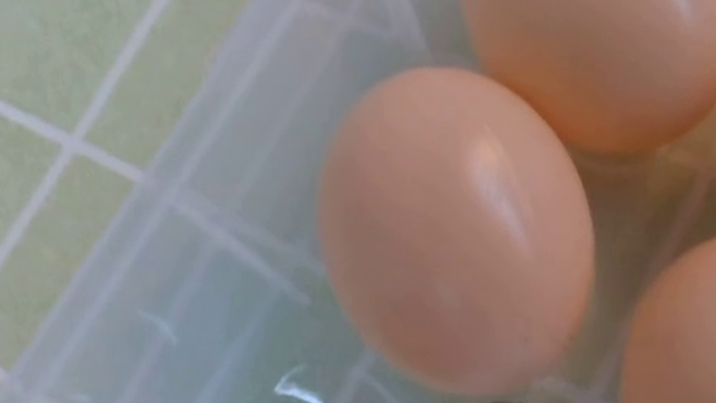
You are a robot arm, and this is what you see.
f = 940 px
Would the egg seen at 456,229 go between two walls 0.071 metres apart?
Yes

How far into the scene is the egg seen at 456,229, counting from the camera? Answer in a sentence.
In this image, the depth of the egg seen at 456,229 is roughly 13.4 centimetres.

